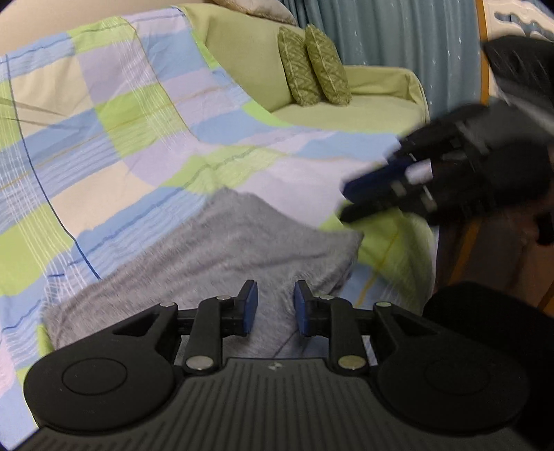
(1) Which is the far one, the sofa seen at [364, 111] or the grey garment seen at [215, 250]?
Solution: sofa
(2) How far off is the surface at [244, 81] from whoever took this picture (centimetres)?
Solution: 77.2
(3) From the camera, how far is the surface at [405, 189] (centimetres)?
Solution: 14.7
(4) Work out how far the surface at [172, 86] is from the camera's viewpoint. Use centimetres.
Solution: 52.3
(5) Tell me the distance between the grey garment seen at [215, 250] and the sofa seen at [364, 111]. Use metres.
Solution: 0.850
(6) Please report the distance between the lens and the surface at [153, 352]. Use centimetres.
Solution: 6.0
